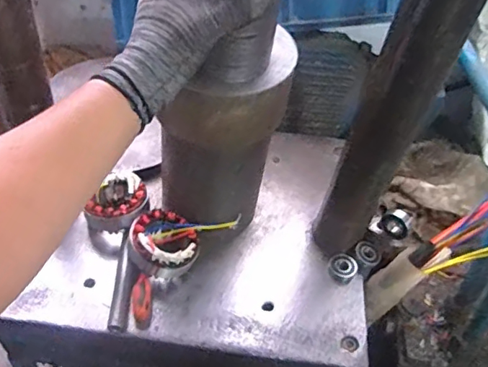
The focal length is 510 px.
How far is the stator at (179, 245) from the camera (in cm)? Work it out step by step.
Edges: (140, 216), (234, 228)
Physical size ≈ 12.0 cm
Apparent size = √((234 - 140)² + (228 - 216)²) = 95 px
Depth = focal length × physical size / apparent size = 510 × 12.0 / 95 = 64.4 cm
